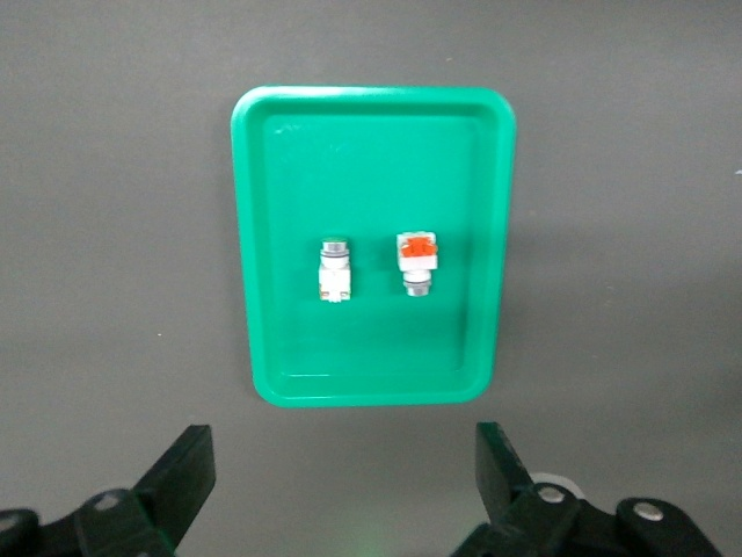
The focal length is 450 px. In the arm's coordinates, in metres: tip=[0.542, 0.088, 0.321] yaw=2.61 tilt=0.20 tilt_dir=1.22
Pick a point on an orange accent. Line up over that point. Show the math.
Orange accent: pixel (419, 246)
Going straight down, the gripper lands at: (353, 255)
Gap right in the image ~ 0.067 m
Gap up in the image ~ 0.014 m
Image right, in the arm's axes = (cos(yaw), sin(yaw)) = (cos(2.61), sin(2.61)) = (-0.862, 0.507)
Image up, in the arm's axes = (-sin(yaw), cos(yaw)) = (-0.507, -0.862)
Move = gap right * image right + gap up * image up = 0.067 * (-0.862, 0.507) + 0.014 * (-0.507, -0.862) = (-0.065, 0.022) m
Target = tip + move = (0.542, 0.088) + (-0.065, 0.022) = (0.477, 0.110) m
Length of the move = sqrt((-0.065)**2 + 0.022**2) = 0.069 m
Lined up to begin with (within 0.02 m)? 0.069 >= 0.02, so no
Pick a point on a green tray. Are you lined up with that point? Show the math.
Green tray: pixel (364, 165)
Going straight down, the gripper lands at: (353, 255)
Gap right in the image ~ 0.015 m
Gap up in the image ~ 0.093 m
Image right, in the arm's axes = (cos(yaw), sin(yaw)) = (cos(2.61), sin(2.61)) = (-0.862, 0.507)
Image up, in the arm's axes = (-sin(yaw), cos(yaw)) = (-0.507, -0.862)
Move = gap right * image right + gap up * image up = 0.015 * (-0.862, 0.507) + 0.093 * (-0.507, -0.862) = (-0.060, -0.073) m
Target = tip + move = (0.542, 0.088) + (-0.060, -0.073) = (0.482, 0.015) m
Length of the move = sqrt((-0.060)**2 + (-0.073)**2) = 0.094 m
Lined up (within 0.02 m)? 0.094 >= 0.02, so no
